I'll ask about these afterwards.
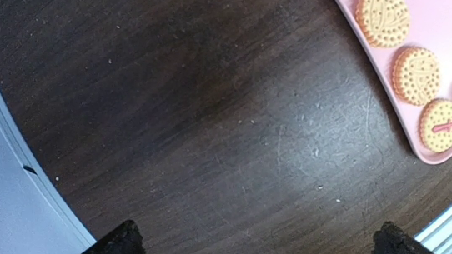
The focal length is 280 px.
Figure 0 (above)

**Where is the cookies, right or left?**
right

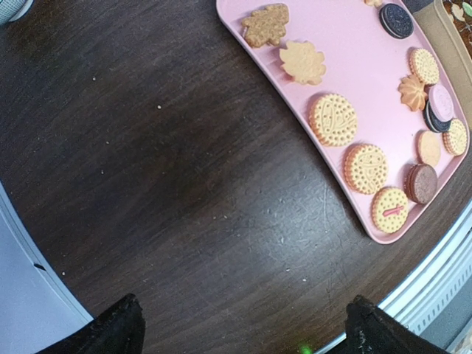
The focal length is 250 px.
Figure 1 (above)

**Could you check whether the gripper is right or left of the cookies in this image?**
left

